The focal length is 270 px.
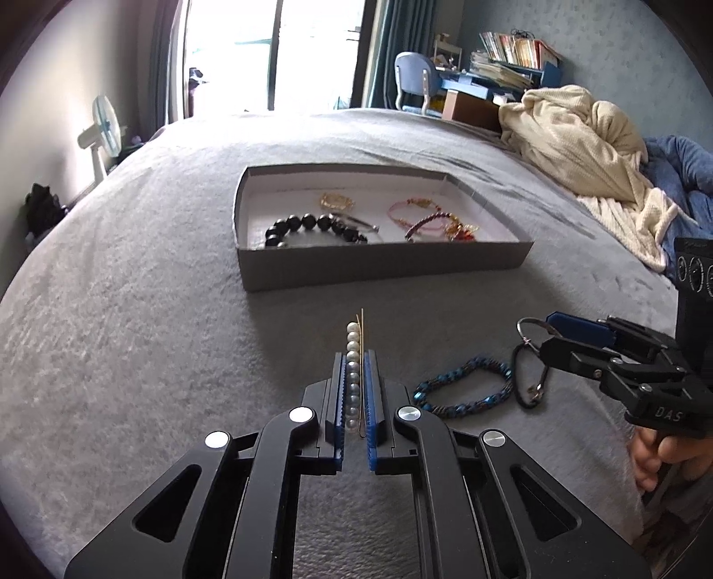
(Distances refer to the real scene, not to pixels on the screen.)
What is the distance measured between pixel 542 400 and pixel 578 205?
0.883 meters

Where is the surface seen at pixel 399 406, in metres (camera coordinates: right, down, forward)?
(0.014, 0.038, 0.086)

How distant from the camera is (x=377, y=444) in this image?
70 mm

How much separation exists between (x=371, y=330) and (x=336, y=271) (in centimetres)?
5.0

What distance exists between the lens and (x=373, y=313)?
0.615ft

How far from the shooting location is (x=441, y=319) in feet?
0.632

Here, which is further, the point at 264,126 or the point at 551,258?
the point at 264,126

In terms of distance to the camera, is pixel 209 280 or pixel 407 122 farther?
pixel 407 122

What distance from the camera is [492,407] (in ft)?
0.458

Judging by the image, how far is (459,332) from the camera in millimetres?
185

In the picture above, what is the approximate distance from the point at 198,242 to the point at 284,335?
0.140 metres

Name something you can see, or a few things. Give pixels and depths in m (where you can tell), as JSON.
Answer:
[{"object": "grey jewelry box", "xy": [379, 263], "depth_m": 0.202}, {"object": "black bead bracelet", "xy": [308, 227]}, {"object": "fan", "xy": [105, 134]}, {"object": "cream blanket", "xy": [579, 143]}, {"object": "pearl hair clip", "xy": [353, 352], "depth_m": 0.122}, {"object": "blue beaded bracelet", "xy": [464, 388]}]

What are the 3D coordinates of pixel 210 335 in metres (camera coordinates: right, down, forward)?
(-0.091, 0.026, 0.152)

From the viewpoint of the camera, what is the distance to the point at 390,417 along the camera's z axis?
8.1 cm

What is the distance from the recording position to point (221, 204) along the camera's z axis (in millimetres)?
281

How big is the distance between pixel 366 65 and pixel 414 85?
3.822 ft

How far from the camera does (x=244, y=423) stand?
0.381 ft
